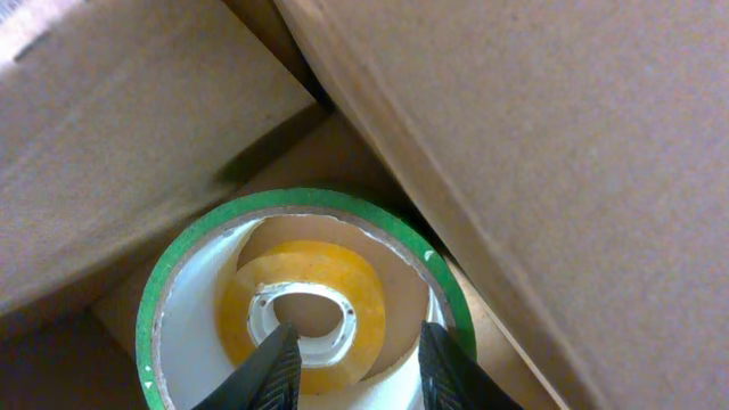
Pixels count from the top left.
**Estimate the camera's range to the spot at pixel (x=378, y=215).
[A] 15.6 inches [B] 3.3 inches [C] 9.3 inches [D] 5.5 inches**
[B] 3.3 inches

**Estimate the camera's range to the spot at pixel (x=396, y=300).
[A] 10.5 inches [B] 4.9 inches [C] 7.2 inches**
[B] 4.9 inches

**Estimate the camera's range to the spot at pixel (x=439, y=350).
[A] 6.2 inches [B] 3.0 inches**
[B] 3.0 inches

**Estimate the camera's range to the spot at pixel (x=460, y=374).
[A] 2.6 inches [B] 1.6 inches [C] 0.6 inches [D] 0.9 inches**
[A] 2.6 inches

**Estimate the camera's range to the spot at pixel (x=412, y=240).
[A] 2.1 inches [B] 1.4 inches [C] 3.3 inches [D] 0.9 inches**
[C] 3.3 inches

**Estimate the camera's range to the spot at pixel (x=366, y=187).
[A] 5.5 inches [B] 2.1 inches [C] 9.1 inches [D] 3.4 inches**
[A] 5.5 inches

